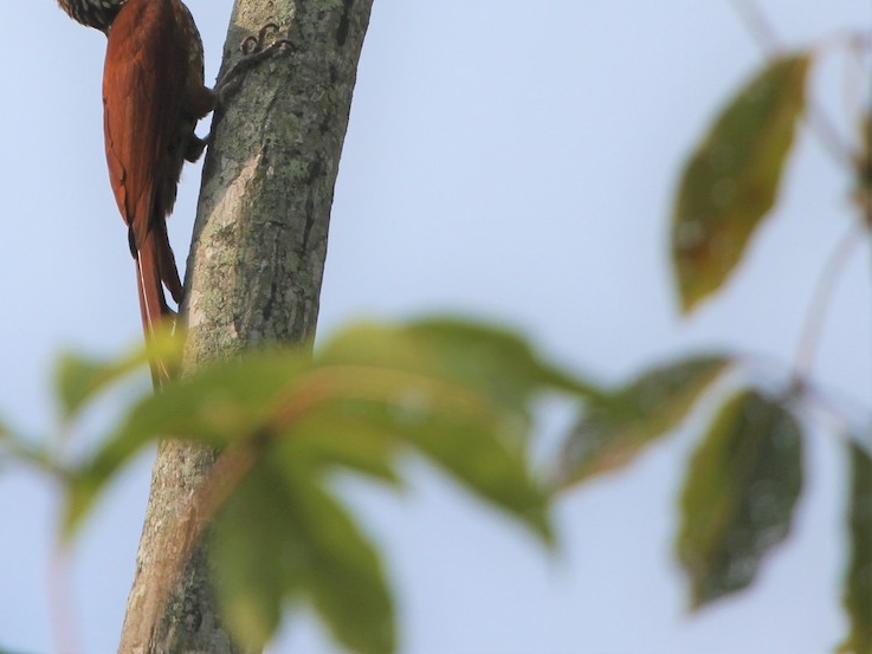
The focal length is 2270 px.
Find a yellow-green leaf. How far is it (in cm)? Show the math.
Position in the image: (735, 177)
Edges: (682, 305), (798, 53)
Size in pixels = sqrt((798 - 682)^2 + (305 - 53)^2) = 277 px
Real size ≈ 13.0 cm
Distance = focal length * real size / size in pixels = 2270 * 13.0 / 277 = 106.5 cm
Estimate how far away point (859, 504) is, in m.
1.031
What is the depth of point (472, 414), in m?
0.970
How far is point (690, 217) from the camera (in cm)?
106.6
